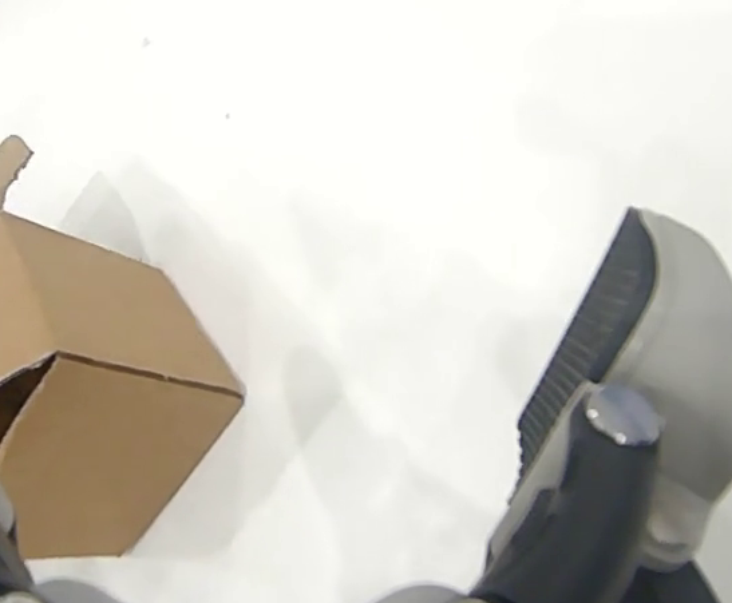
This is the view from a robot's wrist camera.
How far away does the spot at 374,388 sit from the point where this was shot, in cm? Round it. 21 centimeters, roughly.
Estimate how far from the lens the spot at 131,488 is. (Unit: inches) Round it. Roughly 9 inches from the viewpoint.
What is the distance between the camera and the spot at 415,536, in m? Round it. 0.19 meters.
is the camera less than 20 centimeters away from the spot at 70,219 No.
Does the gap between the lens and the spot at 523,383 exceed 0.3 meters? No.
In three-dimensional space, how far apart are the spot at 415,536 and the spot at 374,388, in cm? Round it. Close to 4 centimeters.
